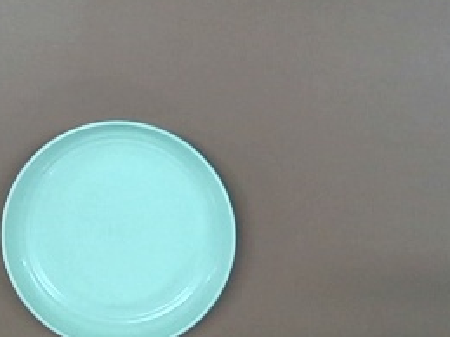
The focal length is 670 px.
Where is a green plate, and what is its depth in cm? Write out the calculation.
Pixel: (119, 235)
Edge pixels: (36, 153), (201, 319)
Size in pixels = sqrt((201 - 36)**2 + (319 - 153)**2) = 234 px
Physical size ~ 20.0 cm
Distance = focal length * physical size / size in pixels = 670 * 20.0 / 234 = 57.3 cm
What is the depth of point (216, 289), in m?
0.575
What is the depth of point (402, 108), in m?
0.573
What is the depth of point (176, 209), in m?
0.585
